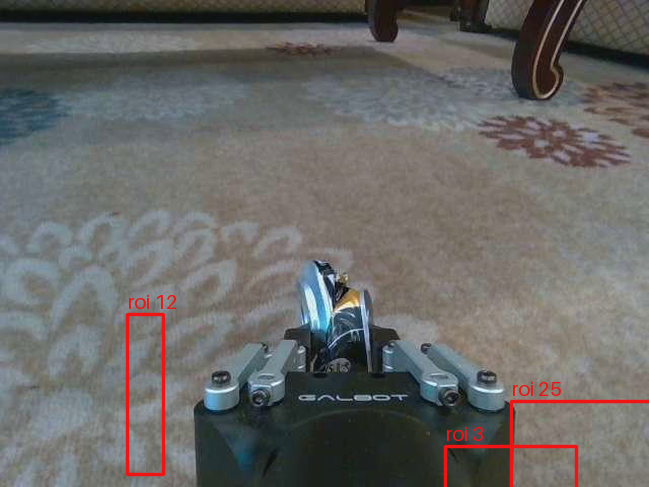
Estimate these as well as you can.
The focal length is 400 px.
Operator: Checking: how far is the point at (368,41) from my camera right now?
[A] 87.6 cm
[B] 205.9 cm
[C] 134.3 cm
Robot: C
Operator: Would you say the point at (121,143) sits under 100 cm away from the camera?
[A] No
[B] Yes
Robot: B
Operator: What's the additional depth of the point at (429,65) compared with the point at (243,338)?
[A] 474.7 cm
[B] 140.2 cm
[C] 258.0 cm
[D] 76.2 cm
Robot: D
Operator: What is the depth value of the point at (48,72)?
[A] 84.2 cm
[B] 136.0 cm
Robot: A
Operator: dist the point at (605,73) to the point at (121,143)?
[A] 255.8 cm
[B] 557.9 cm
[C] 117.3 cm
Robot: C
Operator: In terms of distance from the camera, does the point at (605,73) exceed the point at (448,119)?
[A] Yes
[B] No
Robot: A
